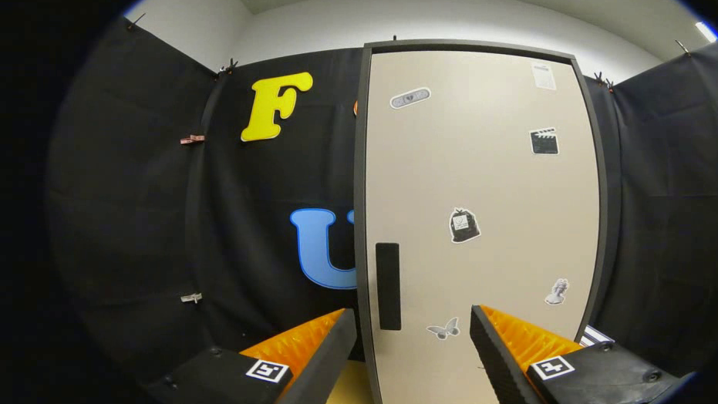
How far is it from the point at (x=232, y=150) over to the point at (x=386, y=183), in millimetres? Tell me briefly.

approx 729 mm

camera to the point at (x=395, y=201) distance pls
Answer in millimetres. Tell me briefly.

About 325 mm from the camera.

Does the point at (x=386, y=183) or the point at (x=615, y=217) sit farther from the camera? Tell me briefly.

The point at (x=615, y=217) is further.

When you look at this picture and think about how far things are from the camera, which would you say is nearer, the point at (x=232, y=150) or the point at (x=453, y=354)? Tell me briefly.

the point at (x=453, y=354)

